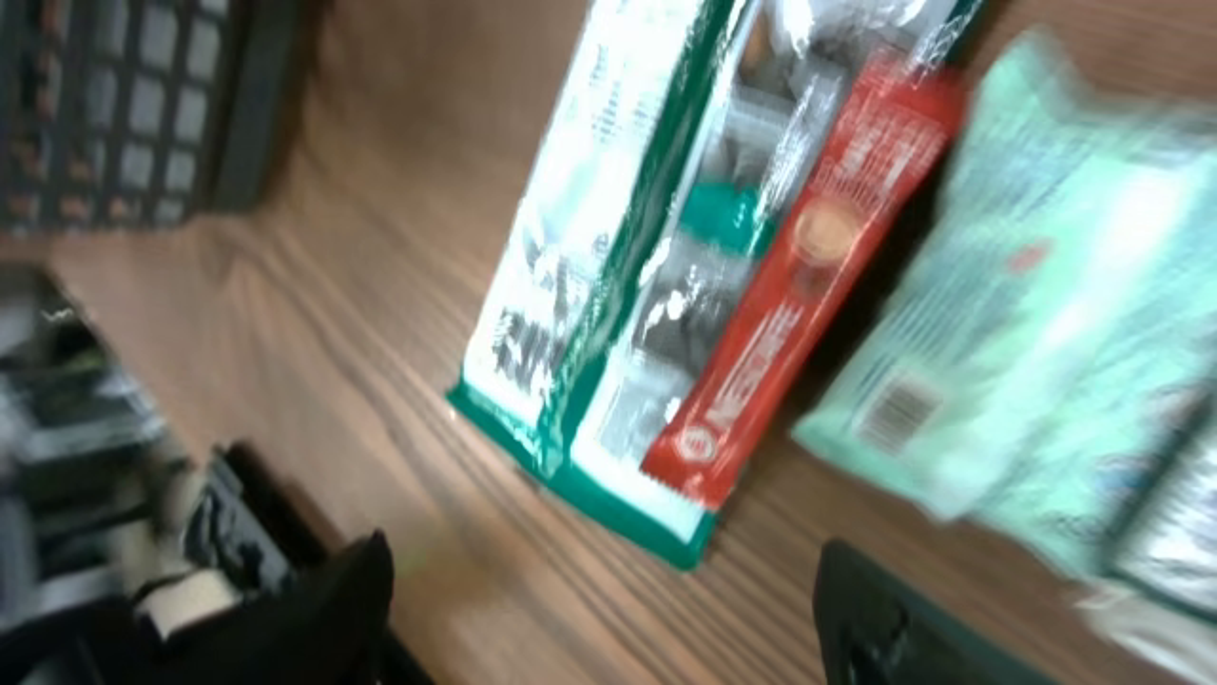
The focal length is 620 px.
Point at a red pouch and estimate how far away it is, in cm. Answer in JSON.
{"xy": [902, 115], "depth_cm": 17.5}
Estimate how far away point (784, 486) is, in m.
0.22
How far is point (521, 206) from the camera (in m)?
0.26
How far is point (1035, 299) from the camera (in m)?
0.15
